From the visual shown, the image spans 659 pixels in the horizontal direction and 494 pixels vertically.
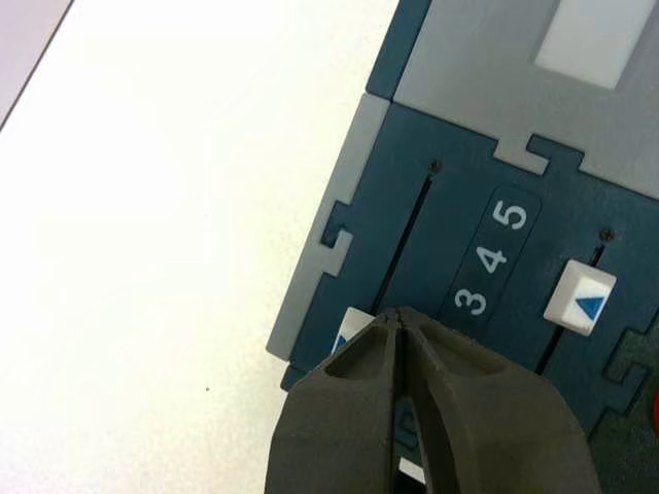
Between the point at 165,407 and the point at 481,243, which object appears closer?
the point at 481,243

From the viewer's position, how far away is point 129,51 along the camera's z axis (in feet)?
0.966

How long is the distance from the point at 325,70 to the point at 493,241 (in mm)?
155

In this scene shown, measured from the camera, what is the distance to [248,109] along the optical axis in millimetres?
265

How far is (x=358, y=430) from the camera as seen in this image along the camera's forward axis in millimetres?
72

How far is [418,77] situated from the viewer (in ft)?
0.473

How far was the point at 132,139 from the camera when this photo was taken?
297 millimetres

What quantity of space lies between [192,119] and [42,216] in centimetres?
13.7

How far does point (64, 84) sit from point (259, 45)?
5.83 inches

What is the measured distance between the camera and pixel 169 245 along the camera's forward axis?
0.951 feet

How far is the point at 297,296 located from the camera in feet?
0.535

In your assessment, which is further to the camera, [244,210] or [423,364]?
[244,210]

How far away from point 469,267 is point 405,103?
0.058m

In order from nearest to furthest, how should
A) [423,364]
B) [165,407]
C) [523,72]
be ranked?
[423,364]
[523,72]
[165,407]

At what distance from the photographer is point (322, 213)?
0.158 m

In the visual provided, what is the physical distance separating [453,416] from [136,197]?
0.270m

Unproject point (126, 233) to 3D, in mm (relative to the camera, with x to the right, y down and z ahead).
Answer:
(-131, -9, 302)

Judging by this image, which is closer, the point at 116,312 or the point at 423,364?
the point at 423,364

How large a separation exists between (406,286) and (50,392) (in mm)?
304

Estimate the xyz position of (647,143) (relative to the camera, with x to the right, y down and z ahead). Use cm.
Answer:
(9.2, -3.0, 12.1)

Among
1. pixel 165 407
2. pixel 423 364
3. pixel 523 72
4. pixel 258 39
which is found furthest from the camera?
pixel 165 407

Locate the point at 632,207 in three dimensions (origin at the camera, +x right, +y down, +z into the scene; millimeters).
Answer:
(89, -12, 123)

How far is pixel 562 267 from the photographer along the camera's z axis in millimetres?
130
